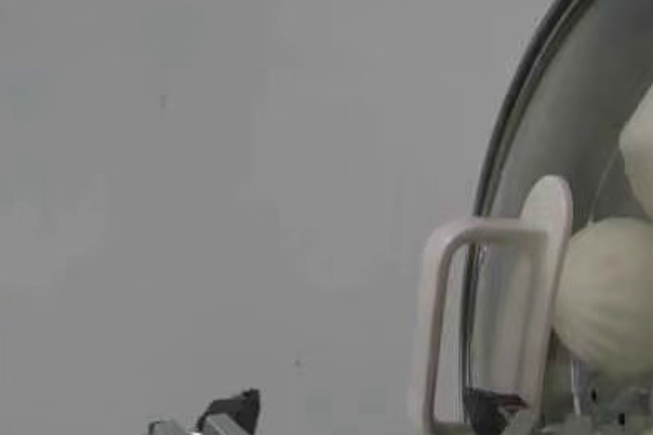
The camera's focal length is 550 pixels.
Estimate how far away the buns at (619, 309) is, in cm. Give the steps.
Actual size: about 7.8 cm
Opposite edges: (605, 372), (640, 222)
Apparent size = sqrt((640 - 605)^2 + (372 - 222)^2) = 154 px
Depth = focal length * actual size / apparent size = 550 * 7.8 / 154 = 27.9 cm
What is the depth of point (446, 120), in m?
0.490
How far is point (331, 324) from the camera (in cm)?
50.8
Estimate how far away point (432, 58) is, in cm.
48.2
